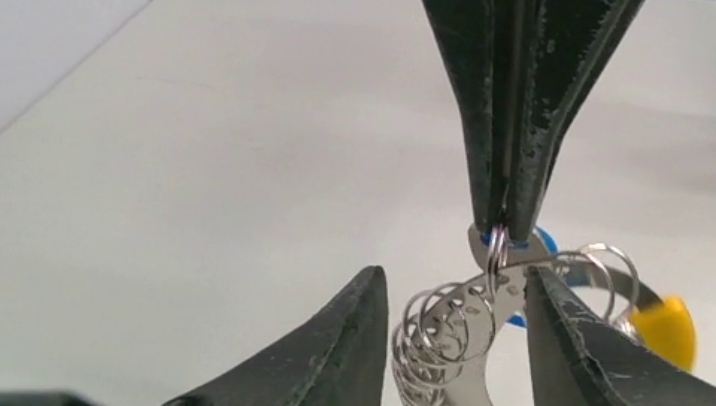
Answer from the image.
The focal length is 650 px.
<question>Depth to the spot at (634, 133), please. Report lengths in metres.</question>
<answer>0.508</answer>
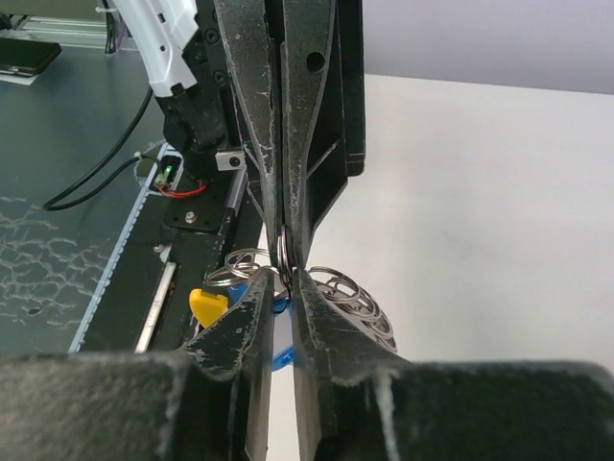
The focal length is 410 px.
<question>Depth to the spot at (63, 48), please. Report lengths in metres.</question>
<answer>0.707</answer>
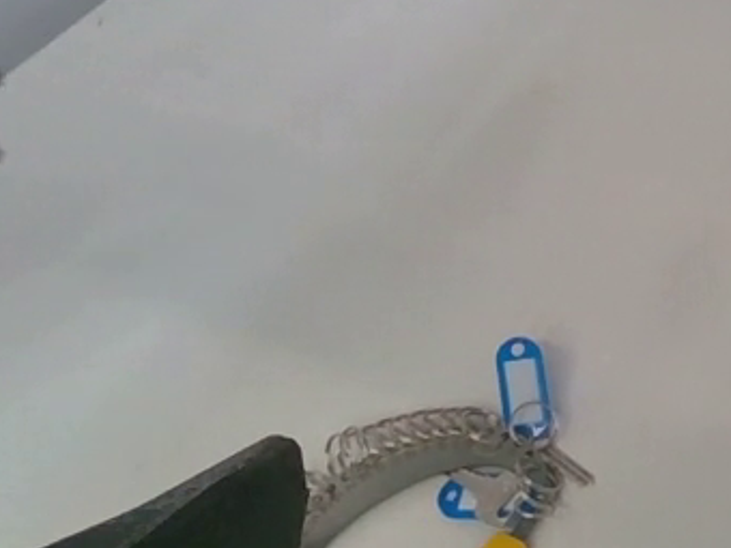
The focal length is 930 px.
<question>Depth to the spot at (345, 172), please. Report lengths in metres.</question>
<answer>0.615</answer>
